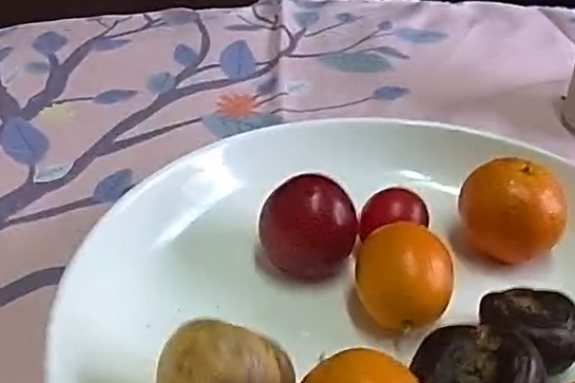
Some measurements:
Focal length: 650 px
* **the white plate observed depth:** 24.6 centimeters
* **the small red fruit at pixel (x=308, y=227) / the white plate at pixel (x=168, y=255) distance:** 5.5 centimeters
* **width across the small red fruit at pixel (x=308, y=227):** 3.7 centimeters
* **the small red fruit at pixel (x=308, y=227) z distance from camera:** 24.3 centimeters
